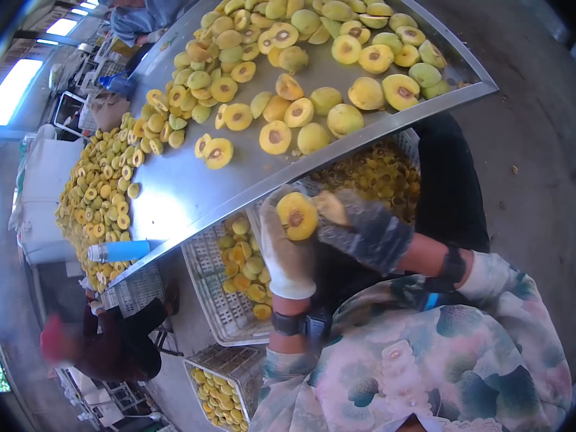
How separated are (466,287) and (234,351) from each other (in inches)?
41.38

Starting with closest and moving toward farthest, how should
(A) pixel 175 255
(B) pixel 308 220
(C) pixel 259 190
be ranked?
(B) pixel 308 220 < (C) pixel 259 190 < (A) pixel 175 255

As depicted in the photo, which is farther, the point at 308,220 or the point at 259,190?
the point at 259,190

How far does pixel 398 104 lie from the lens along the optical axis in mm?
303

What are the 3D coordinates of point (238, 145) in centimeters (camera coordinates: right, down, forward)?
(-11.4, -16.5, 48.7)

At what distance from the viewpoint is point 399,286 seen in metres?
0.319

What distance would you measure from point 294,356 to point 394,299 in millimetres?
185

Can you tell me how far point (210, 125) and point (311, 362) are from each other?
0.606 m

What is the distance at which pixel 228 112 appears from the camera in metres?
0.445

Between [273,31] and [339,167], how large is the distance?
50.3 centimetres

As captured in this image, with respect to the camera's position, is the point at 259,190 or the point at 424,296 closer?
the point at 424,296

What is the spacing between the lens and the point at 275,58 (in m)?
0.397

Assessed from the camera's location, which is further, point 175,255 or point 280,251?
point 175,255

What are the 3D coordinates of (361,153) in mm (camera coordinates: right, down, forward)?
(244, -211, 693)

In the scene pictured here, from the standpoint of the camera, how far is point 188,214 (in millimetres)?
556

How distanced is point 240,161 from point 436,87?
433 millimetres

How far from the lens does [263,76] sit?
1.582ft

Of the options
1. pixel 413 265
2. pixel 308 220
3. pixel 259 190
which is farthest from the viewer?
pixel 259 190

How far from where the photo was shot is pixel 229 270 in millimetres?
814

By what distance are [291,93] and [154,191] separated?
0.555 metres

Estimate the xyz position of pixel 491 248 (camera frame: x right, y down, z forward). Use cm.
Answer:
(69.0, 10.2, 50.2)

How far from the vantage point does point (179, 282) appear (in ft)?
3.582

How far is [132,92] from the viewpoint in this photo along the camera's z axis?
0.801 m
